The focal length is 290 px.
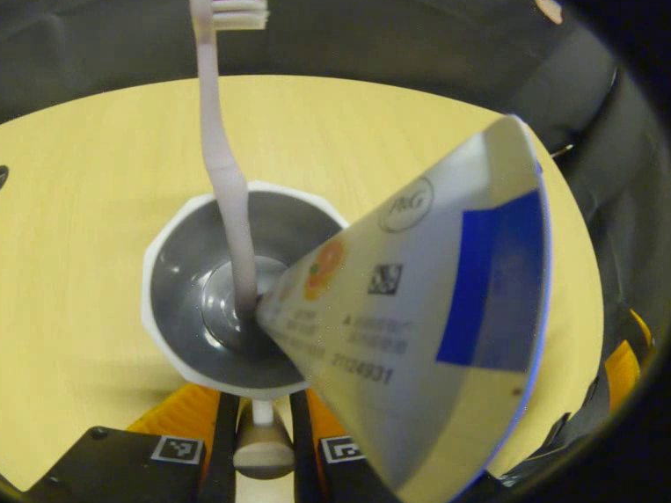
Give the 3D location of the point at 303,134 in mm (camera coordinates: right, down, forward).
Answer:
(-32, -161, 317)

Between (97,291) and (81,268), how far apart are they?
0.113ft

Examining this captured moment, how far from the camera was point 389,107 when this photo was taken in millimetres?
380

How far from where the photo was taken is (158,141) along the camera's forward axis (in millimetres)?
259

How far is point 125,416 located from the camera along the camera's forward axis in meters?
0.16

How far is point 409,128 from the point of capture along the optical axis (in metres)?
0.38

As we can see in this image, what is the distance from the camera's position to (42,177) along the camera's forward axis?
196 millimetres

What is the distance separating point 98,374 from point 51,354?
62 millimetres

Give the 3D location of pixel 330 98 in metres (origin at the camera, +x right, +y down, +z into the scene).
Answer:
(0.007, -0.244, 0.350)

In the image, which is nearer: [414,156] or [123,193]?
[123,193]

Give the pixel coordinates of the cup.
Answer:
(185, 304)

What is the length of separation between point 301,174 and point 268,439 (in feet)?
0.91

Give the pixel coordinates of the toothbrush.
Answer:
(216, 145)

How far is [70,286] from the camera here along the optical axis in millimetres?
179

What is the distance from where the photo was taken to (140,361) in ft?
0.60

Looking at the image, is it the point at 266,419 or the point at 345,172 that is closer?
the point at 266,419

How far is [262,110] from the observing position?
1.022 feet

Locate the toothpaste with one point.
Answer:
(432, 313)

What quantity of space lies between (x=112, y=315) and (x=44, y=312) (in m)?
0.09

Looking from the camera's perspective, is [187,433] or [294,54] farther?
[294,54]
